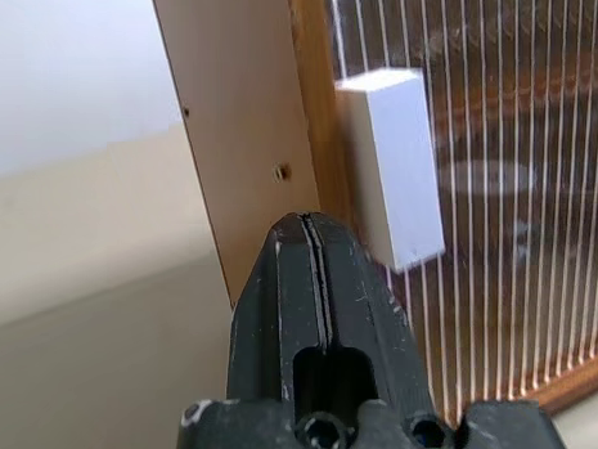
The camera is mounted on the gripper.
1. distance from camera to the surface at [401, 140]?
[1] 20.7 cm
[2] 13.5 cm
[2]
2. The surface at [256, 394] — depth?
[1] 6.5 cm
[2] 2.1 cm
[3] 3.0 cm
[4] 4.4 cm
[1]
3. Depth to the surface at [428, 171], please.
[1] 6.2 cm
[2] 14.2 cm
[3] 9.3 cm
[2]
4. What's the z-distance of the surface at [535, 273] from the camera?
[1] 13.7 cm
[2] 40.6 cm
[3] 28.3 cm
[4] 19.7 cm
[4]
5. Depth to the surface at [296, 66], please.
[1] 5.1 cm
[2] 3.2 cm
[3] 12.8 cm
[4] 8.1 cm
[3]
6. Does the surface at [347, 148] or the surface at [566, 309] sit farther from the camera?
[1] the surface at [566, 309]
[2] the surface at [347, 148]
[1]
